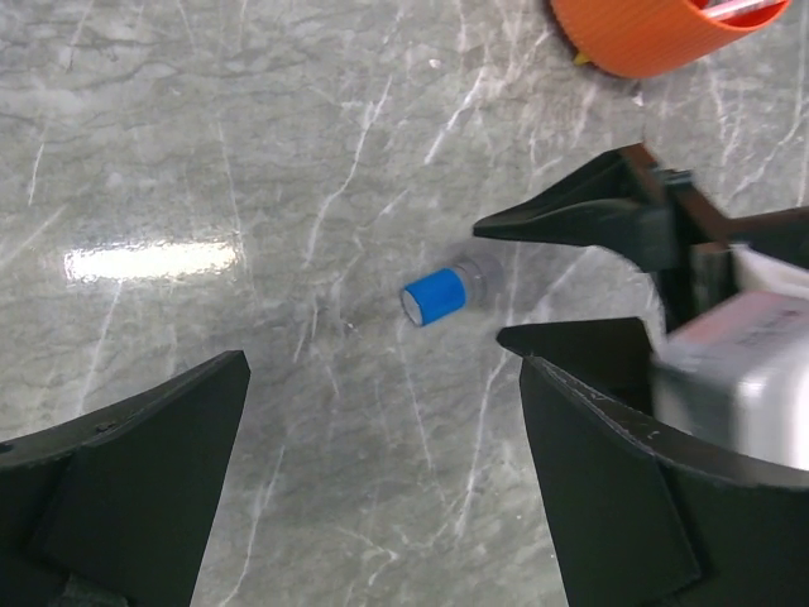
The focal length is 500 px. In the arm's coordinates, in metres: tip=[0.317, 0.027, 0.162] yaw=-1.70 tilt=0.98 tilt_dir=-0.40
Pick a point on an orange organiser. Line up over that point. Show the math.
Orange organiser: at (636, 38)
Going straight down, the gripper lands at: (300, 347)
Error right in the image ≈ 0.197 m
Error up in the image ≈ 0.197 m
Image right, in the arm's axes = (cos(yaw), sin(yaw)) = (cos(-1.70), sin(-1.70)) = (-0.129, -0.992)
Image up, in the arm's axes = (-sin(yaw), cos(yaw)) = (0.992, -0.129)
Move = error right × image right + error up × image up = 0.197 × (-0.129, -0.992) + 0.197 × (0.992, -0.129) = (0.170, -0.221) m
Goal = tip + move = (0.317, 0.027) + (0.170, -0.221) = (0.487, -0.194) m
Length of the move = √(0.170² + (-0.221)²) = 0.279 m
Lined up already (within 0.02 m)? 0.279 ≥ 0.02, so no
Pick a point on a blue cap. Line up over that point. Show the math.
Blue cap: at (436, 296)
Going straight down, the gripper lands at: (300, 347)
Error right in the image ≈ 0.079 m
Error up in the image ≈ 0.031 m
Image right, in the arm's axes = (cos(yaw), sin(yaw)) = (cos(-1.70), sin(-1.70)) = (-0.129, -0.992)
Image up, in the arm's axes = (-sin(yaw), cos(yaw)) = (0.992, -0.129)
Move = error right × image right + error up × image up = 0.079 × (-0.129, -0.992) + 0.031 × (0.992, -0.129) = (0.021, -0.082) m
Goal = tip + move = (0.317, 0.027) + (0.021, -0.082) = (0.338, -0.055) m
Length of the move = √(0.021² + (-0.082)²) = 0.085 m
Lined up already (within 0.02 m)? 0.085 ≥ 0.02, so no
